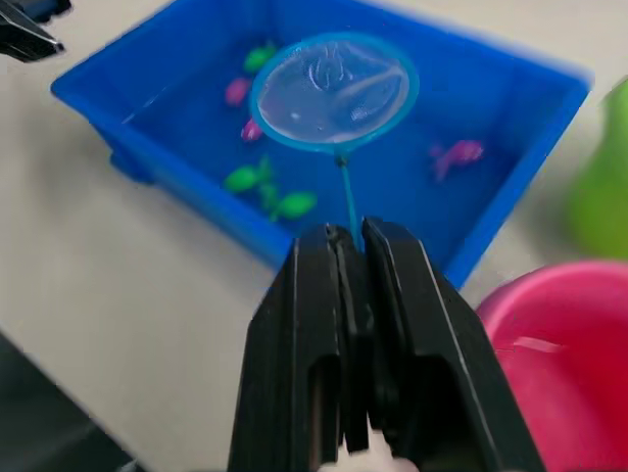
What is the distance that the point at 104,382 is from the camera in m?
0.250

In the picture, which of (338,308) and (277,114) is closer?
(338,308)

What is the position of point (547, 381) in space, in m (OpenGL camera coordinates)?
(0.125, -0.078, -0.210)

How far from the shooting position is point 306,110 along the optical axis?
0.187 meters

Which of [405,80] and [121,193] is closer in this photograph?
[405,80]

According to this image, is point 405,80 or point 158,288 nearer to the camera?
point 405,80

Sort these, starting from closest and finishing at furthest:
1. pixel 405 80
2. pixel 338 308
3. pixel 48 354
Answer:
1. pixel 338 308
2. pixel 405 80
3. pixel 48 354

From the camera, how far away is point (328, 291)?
0.211 feet

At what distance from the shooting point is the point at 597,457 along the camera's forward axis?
7.59 inches

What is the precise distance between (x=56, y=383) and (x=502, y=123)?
336 millimetres

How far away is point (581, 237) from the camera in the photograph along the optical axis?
0.837 ft

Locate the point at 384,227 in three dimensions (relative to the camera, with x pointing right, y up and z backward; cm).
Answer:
(1.4, 0.2, -7.9)

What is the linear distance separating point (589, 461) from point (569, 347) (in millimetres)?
53

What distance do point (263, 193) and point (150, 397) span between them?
0.148 meters

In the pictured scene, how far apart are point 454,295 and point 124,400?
243 millimetres

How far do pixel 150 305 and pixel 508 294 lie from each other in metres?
0.221

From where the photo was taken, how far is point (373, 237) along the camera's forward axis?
0.076m

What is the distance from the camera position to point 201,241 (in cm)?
28.7

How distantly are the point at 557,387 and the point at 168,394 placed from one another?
22.0 centimetres

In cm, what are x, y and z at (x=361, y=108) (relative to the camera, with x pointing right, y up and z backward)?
(2.2, 6.0, -18.7)

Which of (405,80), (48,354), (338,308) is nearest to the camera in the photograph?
(338,308)

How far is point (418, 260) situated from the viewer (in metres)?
0.069

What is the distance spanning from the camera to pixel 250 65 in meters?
0.347
